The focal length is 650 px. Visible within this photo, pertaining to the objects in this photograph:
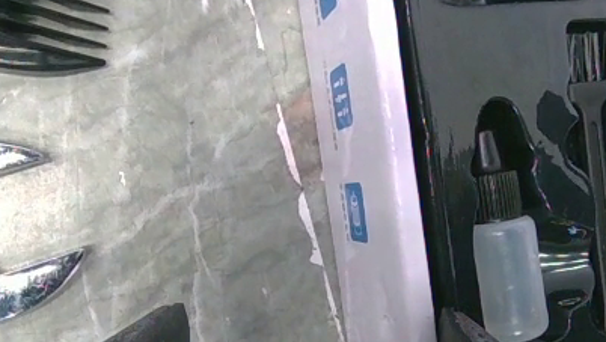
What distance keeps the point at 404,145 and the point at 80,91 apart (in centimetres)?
9.4

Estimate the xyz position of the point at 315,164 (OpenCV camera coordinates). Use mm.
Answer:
(4, -1, 201)

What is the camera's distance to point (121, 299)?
0.604 feet

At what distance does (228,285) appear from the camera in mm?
192

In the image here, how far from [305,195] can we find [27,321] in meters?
0.086

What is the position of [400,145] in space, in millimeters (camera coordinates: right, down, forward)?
(22, -5, 144)

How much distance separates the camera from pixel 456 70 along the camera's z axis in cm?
15.6

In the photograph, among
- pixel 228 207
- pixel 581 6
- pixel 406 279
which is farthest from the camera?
pixel 228 207

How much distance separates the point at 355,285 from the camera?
181 millimetres

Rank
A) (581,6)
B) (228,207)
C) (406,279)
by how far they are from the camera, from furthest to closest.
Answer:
(228,207) > (581,6) > (406,279)

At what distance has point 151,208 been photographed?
0.188 m

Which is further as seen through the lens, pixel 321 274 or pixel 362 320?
pixel 321 274

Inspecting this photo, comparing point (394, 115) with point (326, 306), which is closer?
point (394, 115)

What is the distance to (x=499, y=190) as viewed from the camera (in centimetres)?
15.9

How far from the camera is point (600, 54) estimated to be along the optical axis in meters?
0.170

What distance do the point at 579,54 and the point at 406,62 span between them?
5.0 cm

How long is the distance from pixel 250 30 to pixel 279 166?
0.133 ft

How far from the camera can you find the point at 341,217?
18.3 cm

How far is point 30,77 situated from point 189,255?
0.210ft

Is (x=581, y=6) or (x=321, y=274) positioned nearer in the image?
(x=581, y=6)

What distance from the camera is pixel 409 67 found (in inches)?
6.01

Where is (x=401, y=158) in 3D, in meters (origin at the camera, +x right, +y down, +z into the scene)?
(0.022, -0.002, 0.144)

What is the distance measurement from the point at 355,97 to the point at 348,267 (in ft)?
0.165
